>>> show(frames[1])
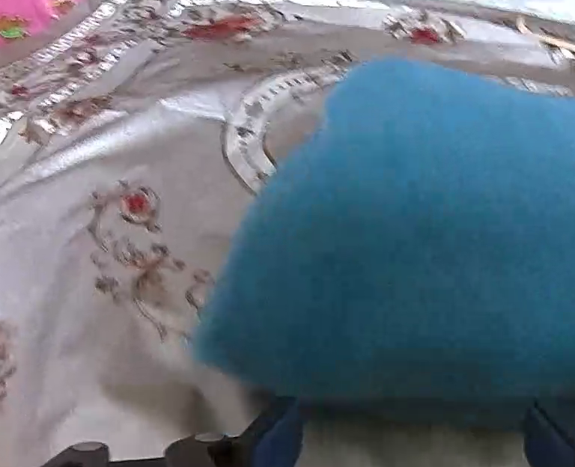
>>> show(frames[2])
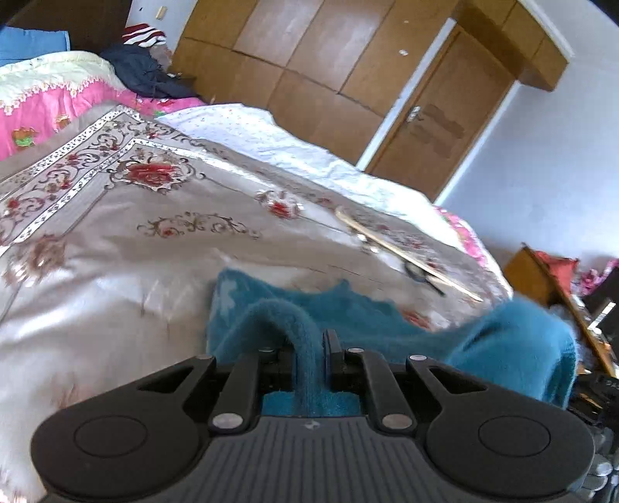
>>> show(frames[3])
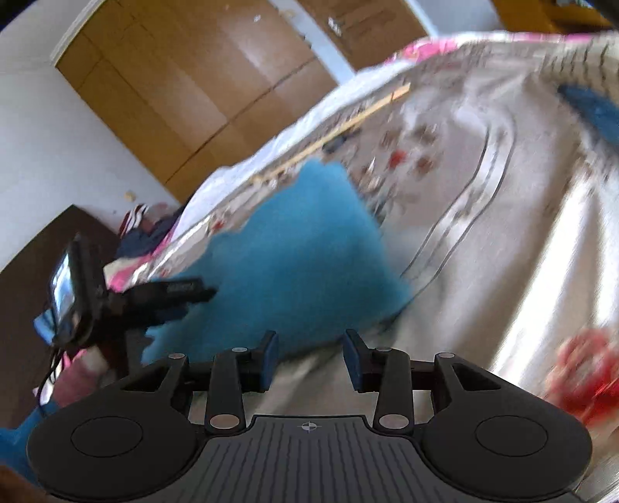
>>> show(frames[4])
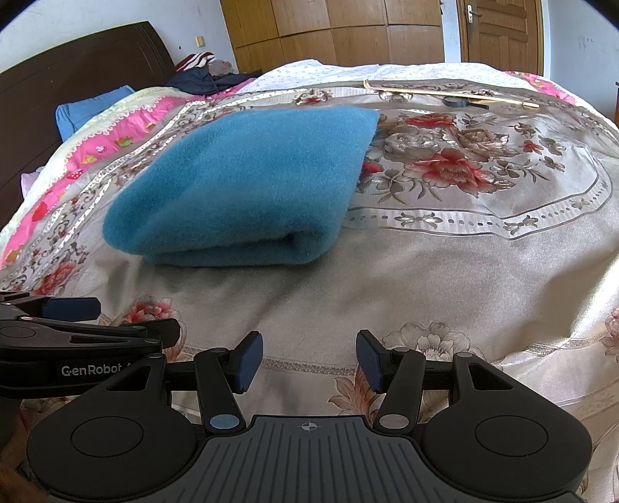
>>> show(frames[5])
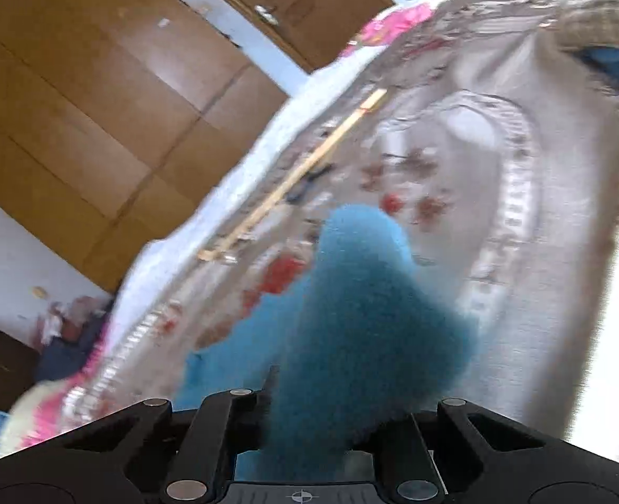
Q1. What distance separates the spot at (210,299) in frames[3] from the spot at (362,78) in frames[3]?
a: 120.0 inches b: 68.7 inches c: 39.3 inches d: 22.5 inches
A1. c: 39.3 inches

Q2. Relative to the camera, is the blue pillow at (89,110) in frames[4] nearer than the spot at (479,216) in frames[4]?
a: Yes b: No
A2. b: No

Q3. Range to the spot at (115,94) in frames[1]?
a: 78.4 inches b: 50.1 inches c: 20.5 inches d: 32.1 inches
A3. c: 20.5 inches

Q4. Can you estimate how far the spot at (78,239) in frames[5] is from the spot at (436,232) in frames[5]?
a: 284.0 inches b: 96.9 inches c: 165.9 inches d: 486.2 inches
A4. b: 96.9 inches

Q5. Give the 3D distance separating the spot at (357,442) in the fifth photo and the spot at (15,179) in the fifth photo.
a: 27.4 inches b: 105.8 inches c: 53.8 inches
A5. b: 105.8 inches

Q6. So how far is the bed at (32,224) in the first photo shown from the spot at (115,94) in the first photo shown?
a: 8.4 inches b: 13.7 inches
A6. a: 8.4 inches

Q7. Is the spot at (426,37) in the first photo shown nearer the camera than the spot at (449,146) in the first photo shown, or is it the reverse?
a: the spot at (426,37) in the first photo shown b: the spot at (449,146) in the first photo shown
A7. b: the spot at (449,146) in the first photo shown

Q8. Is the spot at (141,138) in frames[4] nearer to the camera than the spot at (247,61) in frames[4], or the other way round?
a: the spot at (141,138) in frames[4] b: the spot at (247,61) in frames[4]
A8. a: the spot at (141,138) in frames[4]

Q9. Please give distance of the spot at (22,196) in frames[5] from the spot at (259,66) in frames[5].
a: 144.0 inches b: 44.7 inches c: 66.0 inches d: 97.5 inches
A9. c: 66.0 inches

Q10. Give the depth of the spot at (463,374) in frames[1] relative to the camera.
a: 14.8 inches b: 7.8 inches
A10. b: 7.8 inches

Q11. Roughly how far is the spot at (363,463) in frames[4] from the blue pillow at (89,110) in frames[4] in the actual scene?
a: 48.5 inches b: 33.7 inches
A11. a: 48.5 inches

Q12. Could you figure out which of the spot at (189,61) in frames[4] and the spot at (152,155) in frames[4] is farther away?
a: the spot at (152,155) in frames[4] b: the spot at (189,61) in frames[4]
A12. b: the spot at (189,61) in frames[4]

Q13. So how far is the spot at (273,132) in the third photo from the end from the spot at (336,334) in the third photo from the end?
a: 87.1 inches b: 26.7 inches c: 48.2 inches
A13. a: 87.1 inches

